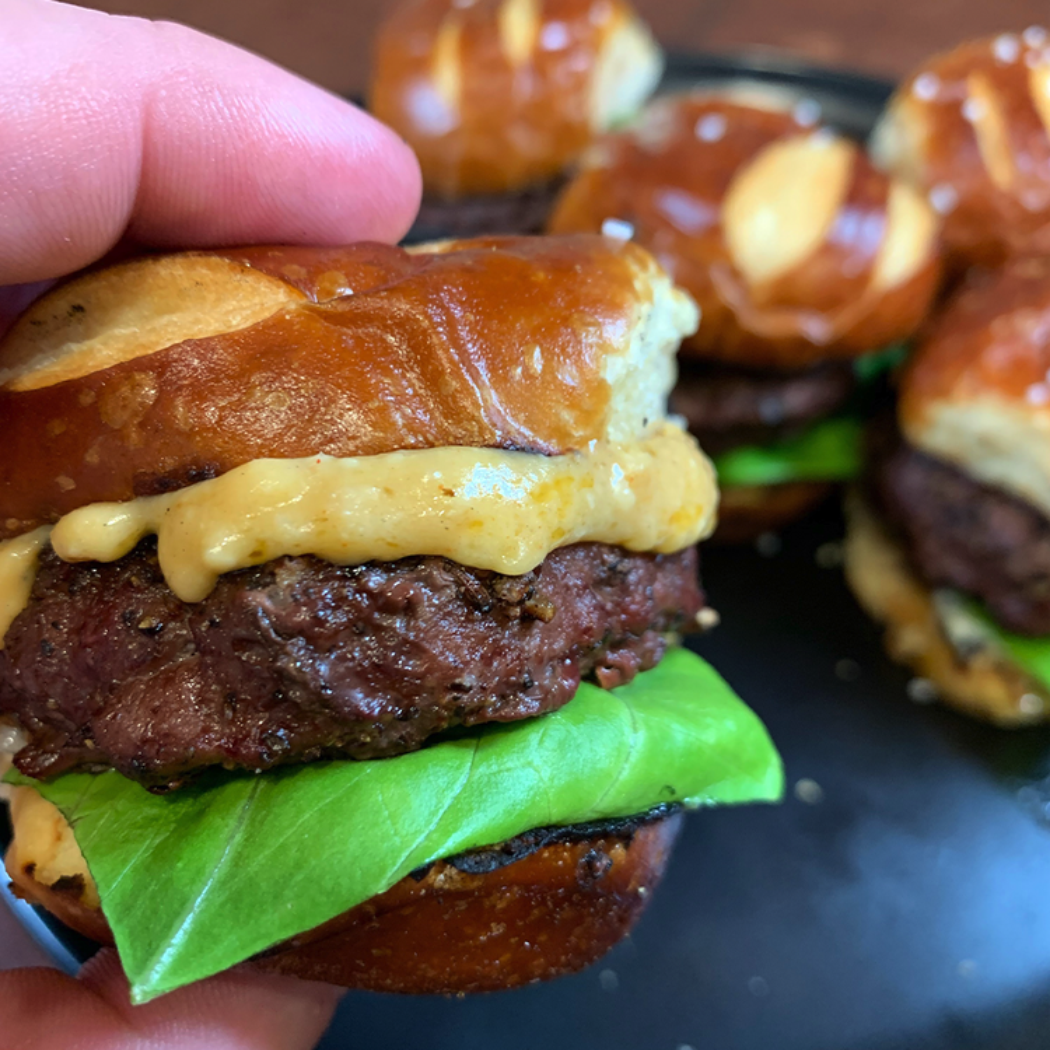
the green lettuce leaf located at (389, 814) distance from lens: 11 cm.
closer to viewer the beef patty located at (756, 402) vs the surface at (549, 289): The surface at (549, 289).
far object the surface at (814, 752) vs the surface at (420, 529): The surface at (814, 752).
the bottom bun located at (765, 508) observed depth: 20 cm.
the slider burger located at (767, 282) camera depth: 19 cm.
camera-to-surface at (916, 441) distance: 19 cm.
